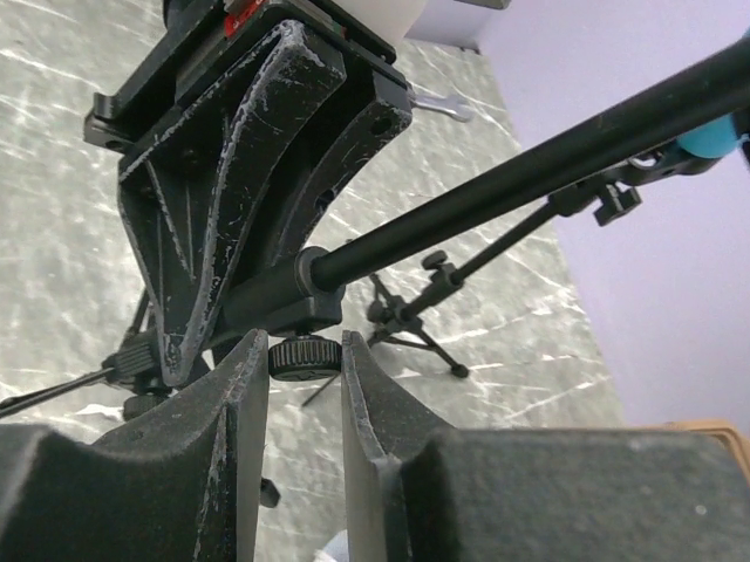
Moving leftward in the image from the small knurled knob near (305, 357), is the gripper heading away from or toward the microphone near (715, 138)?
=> away from
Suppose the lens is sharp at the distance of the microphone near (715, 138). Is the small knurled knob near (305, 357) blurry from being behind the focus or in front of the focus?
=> in front of the focus
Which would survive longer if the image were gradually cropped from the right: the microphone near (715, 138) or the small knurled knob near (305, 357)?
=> the small knurled knob
